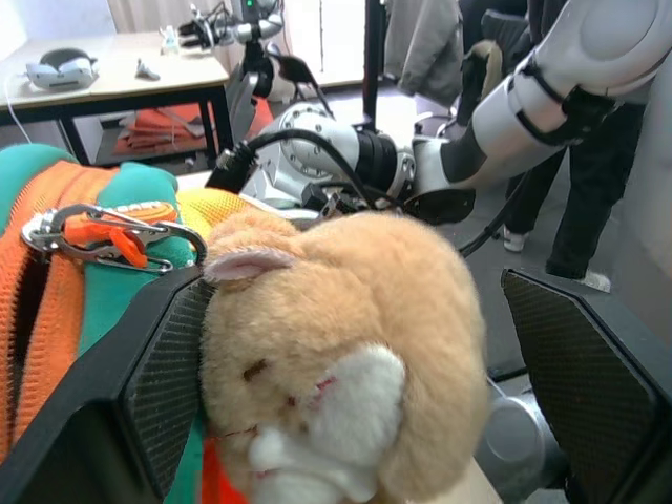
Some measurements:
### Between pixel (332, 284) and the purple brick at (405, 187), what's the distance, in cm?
I'd need a view that shows the purple brick, and this one doesn't.

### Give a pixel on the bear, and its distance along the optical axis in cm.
(347, 358), 8.0 centimetres

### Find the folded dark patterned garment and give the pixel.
I can't answer that: there isn't a folded dark patterned garment in the photo.

